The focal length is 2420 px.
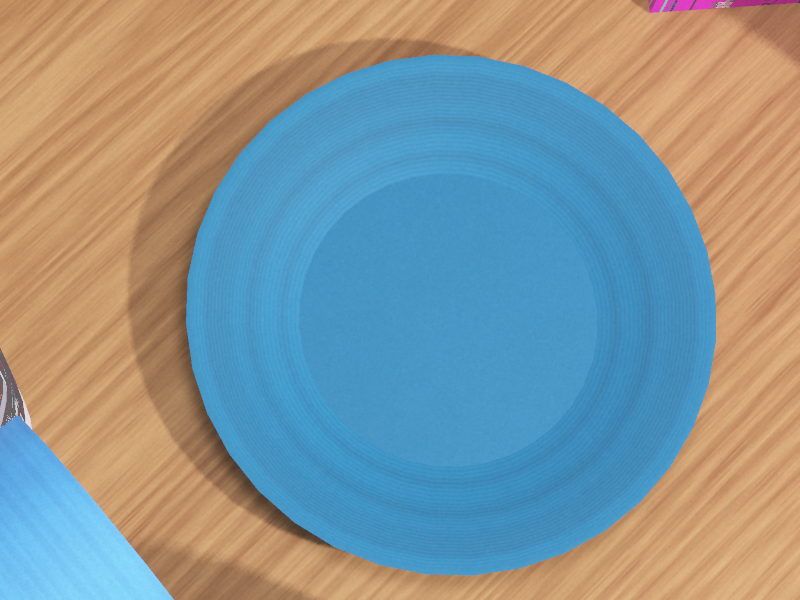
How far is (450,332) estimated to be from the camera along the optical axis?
40.00 inches

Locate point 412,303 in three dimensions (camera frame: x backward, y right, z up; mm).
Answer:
(-1017, 5, -1)

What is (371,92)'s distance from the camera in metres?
1.020

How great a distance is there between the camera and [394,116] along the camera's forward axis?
40.32 inches

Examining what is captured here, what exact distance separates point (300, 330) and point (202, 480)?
75mm

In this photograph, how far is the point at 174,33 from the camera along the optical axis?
1040 mm

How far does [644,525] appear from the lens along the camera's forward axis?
39.70 inches

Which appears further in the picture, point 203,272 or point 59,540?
point 203,272

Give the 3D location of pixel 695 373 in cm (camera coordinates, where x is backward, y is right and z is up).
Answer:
(-100.2, 12.2, -3.0)

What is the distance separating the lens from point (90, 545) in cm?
67.4

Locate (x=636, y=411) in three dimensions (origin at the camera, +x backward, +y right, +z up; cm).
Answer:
(-100.5, 9.8, -4.6)

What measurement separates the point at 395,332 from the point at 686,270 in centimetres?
12.4

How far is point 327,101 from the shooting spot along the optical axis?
1.016 m

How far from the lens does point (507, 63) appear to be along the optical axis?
40.30 inches

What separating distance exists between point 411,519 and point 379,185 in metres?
0.144

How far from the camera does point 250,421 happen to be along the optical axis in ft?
3.242

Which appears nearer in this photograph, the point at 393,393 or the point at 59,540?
the point at 59,540

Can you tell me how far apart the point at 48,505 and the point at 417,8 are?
0.428 m

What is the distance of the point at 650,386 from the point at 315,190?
0.533ft

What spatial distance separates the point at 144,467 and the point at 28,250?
104mm
